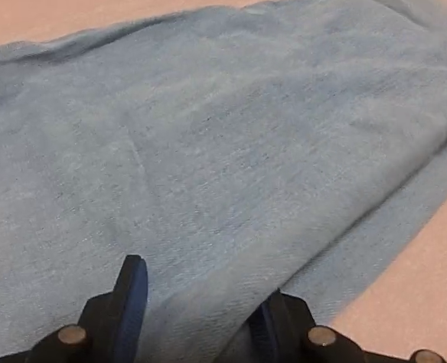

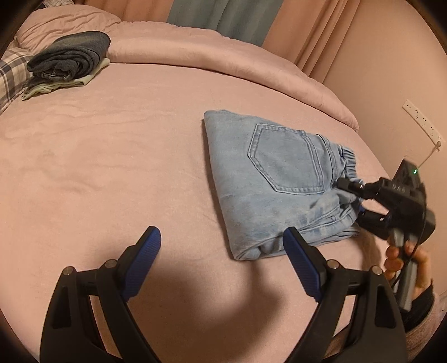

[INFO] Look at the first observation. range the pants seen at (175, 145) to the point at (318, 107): 7.5 cm.
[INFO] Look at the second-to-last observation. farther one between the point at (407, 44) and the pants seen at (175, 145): The point at (407, 44).
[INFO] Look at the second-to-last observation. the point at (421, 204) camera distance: 15.2 cm.
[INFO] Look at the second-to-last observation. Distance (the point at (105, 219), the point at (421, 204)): 13.7 cm.
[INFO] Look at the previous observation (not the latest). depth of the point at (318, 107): 17.8 cm.
